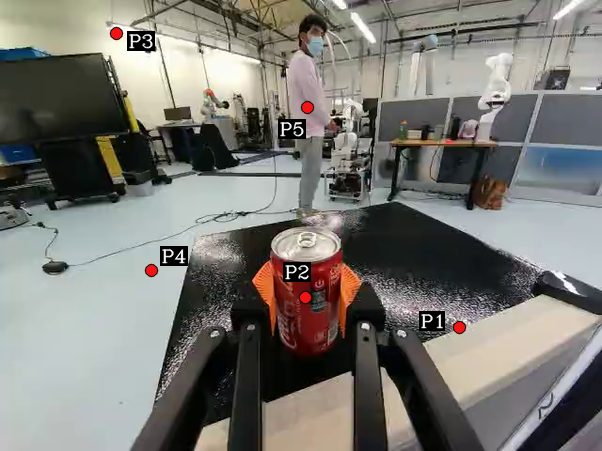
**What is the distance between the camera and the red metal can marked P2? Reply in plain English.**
That's 0.18 metres.

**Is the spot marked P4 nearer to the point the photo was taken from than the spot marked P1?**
Nope.

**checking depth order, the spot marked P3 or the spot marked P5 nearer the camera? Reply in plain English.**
Going with the spot marked P5.

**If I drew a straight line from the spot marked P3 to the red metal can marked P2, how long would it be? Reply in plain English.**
Roughly 7.35 metres in a straight line.

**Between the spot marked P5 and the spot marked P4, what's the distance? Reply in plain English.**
About 1.80 metres, straight-line.

